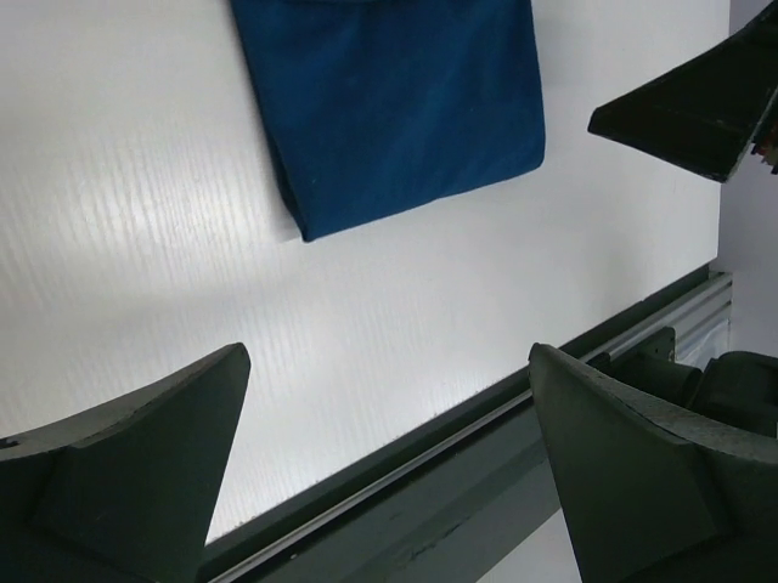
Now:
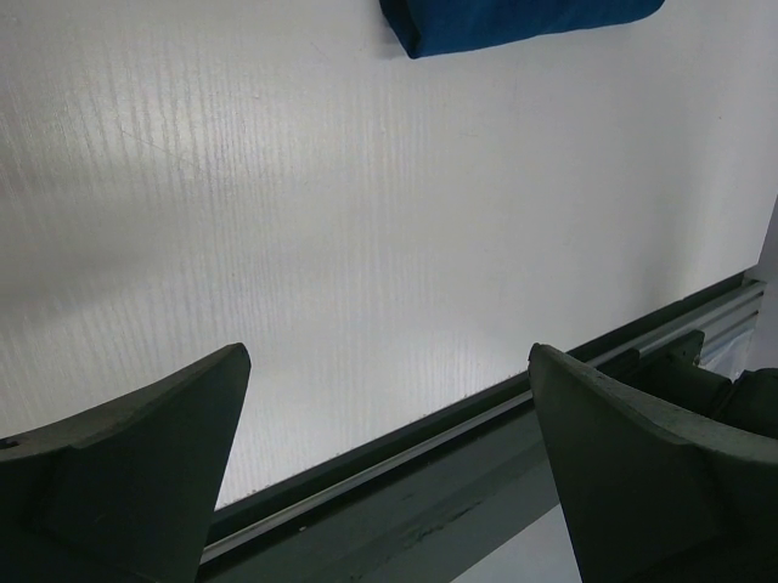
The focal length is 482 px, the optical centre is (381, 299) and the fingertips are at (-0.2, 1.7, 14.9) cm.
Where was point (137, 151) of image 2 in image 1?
[101, 236]
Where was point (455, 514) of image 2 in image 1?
[446, 530]
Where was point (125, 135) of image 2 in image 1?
[89, 225]
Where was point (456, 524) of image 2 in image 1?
[448, 540]
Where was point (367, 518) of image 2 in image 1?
[357, 541]
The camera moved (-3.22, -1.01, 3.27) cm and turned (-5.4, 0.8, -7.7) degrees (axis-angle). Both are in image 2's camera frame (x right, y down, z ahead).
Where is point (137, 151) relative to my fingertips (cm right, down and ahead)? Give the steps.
In image 1: (101, 236)
Lens distortion: small
Corrected for the turn = (101, 236) rotated by (5.4, -0.8, 7.7) degrees = (100, 150)
Disparity in x = 100 − 137 = -37 px
Pixels from centre = 100 − 381 = -281 px
Depth = (focal length × move right − pixels from centre × move ahead) / disparity = (482 × (-3.22) − (-281) × 3.27) / (-37) = (-1552.04 − (-918.87)) / (-37) = -633.17 / (-37) = 17.1 cm
Right of the camera = (x − centre x) × depth / focal length = (137 − 381) × 17.1 / 482 = -8.7 cm
Down from the camera = (y − centre y) × depth / focal length = (151 − 299) × 17.1 / 482 = -5.3 cm
From the fingertips = (right, down, depth) − fingertips = (-8.7, -5.3, 17.1) − (-0.2, 1.7, 14.9) = (-8.5, -7.0, 2.2) cm
If I closed now, would that point be between the fingertips? no
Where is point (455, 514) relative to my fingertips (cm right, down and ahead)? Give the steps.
In image 1: (446, 530)
Lens distortion: small
Corrected for the turn = (446, 530) rotated by (5.4, -0.8, 7.7) degrees = (409, 482)
Disparity in x = 409 − 455 = -46 px
Pixels from centre = 409 − 381 = 28 px
Depth = (focal length × move right − pixels from centre × move ahead) / disparity = (482 × (-3.22) − 28 × 3.27) / (-46) = (-1552.04 − 91.56) / (-46) = -1643.6 / (-46) = 35.7 cm
Right of the camera ≈ 5.6 cm
Down from the camera ≈ 16.1 cm
From the fingertips = (right, down, depth) − fingertips = (5.6, 16.1, 35.7) − (-0.2, 1.7, 14.9) = (5.8, 14.4, 20.8) cm
If I closed now, would that point be between the fingertips? no
